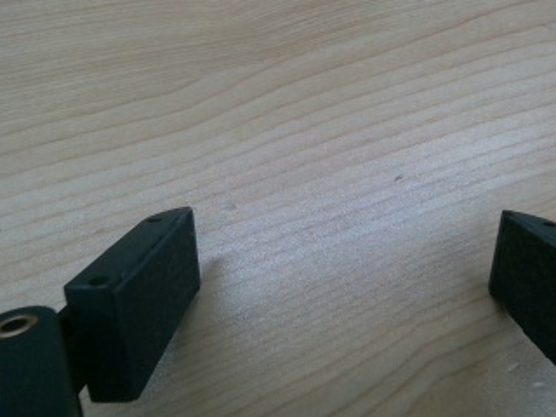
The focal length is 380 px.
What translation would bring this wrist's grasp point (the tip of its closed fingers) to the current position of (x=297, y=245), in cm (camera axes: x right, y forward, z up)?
(-1.3, 0.0, -0.4)

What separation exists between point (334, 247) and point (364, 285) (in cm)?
1.4

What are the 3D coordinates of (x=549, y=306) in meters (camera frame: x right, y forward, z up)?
(0.058, 0.075, -0.021)

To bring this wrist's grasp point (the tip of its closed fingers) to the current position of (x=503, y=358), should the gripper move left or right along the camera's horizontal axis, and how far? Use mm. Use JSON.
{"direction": "right", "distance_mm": 40}

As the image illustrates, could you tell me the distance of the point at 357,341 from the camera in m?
0.099

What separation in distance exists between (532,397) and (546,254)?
3.8 cm

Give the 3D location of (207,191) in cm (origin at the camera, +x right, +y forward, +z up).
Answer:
(-2.3, 12.6, 0.5)

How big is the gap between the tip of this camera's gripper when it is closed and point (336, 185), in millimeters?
19

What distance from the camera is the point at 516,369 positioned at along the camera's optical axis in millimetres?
92

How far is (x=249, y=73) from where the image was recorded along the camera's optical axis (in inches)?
5.98

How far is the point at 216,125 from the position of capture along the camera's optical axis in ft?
0.457

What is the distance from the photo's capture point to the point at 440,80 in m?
0.145

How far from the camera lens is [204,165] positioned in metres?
0.131

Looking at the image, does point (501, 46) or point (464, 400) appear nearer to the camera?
point (464, 400)

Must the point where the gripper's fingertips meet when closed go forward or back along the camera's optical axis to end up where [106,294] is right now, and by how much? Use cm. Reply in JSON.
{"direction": "back", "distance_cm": 4.9}

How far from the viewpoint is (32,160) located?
0.437 ft

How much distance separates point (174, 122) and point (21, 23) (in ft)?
0.281

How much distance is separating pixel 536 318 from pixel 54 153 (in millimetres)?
151

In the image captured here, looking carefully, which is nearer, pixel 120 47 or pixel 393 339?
pixel 393 339

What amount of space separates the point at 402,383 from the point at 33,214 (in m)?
0.118

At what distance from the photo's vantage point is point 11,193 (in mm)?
127

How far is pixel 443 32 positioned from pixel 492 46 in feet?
0.070

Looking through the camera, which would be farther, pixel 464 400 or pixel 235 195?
pixel 235 195

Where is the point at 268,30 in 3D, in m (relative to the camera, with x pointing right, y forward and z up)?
(-0.004, 0.164, 0.077)

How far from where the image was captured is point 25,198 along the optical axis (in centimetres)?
12.6
